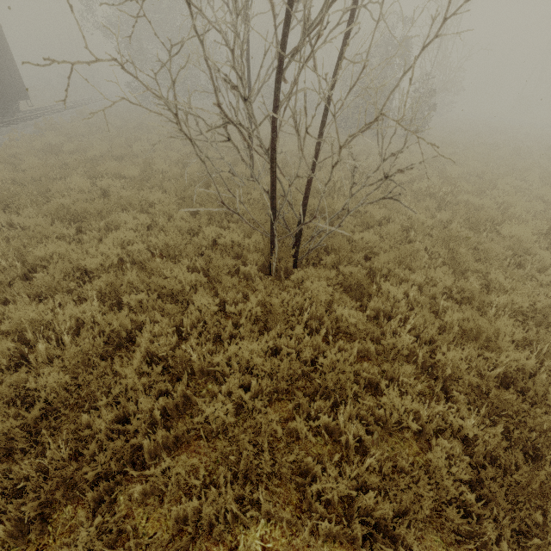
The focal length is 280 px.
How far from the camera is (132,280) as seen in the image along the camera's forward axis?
472 cm

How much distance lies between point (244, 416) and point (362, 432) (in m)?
1.35

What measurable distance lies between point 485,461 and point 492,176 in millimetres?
11616

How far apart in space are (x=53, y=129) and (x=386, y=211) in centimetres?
1970

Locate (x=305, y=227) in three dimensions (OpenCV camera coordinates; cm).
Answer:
(80, -129, 744)

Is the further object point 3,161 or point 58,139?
point 58,139

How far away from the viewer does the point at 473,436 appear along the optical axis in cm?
299

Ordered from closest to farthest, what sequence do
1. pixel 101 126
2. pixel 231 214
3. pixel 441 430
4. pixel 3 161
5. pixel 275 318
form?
pixel 441 430 → pixel 275 318 → pixel 231 214 → pixel 3 161 → pixel 101 126

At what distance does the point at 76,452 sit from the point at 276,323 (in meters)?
2.75

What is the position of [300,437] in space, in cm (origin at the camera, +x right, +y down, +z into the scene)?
(27, 172, 293)

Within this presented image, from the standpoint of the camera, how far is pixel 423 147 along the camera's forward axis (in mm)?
16328

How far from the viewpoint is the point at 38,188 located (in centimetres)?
858

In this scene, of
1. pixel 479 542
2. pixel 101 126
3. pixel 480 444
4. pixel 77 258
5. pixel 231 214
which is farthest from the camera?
pixel 101 126

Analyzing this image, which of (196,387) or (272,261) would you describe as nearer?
(196,387)

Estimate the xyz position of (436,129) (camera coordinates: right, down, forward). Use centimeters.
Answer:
(1422, -1285, 2427)

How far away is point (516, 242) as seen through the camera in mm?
6281

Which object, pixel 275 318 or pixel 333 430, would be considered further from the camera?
pixel 275 318

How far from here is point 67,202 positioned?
7.45 meters

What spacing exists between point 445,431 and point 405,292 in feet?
8.07

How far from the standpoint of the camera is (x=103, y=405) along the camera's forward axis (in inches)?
117

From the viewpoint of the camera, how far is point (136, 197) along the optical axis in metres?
7.75

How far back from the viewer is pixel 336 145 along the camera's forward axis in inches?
609
